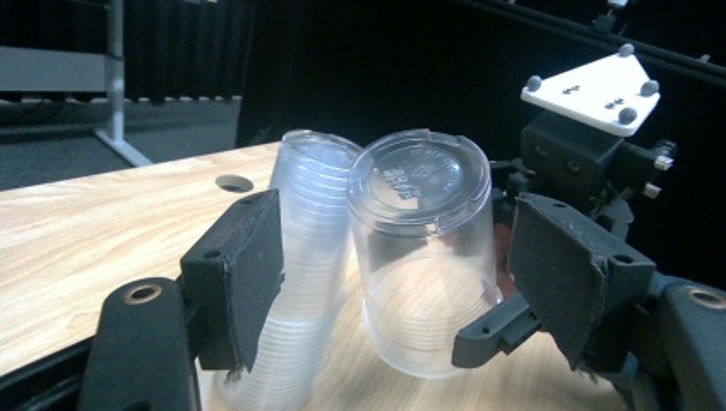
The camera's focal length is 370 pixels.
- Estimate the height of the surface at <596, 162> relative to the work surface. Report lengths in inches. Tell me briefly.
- It's 8.7 inches up.
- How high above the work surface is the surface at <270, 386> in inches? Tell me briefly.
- Its height is 1.3 inches.
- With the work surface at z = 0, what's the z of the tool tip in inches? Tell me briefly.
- The drop is 7.7 inches.
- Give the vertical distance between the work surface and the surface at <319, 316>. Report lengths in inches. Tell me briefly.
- It's 3.5 inches up.
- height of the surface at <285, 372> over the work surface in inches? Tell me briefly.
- Its height is 1.9 inches.
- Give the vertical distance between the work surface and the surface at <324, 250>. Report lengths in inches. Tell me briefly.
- Its height is 5.3 inches.
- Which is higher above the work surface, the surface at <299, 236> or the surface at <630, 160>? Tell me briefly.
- The surface at <630, 160> is higher.
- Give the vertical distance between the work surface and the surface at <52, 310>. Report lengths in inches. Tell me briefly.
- It's 0.0 inches up.
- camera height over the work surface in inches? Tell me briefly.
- The camera is at 9.7 inches.
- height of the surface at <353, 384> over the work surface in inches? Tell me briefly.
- Its height is 0.0 inches.
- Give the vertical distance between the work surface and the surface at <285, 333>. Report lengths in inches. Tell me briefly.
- Its height is 3.2 inches.
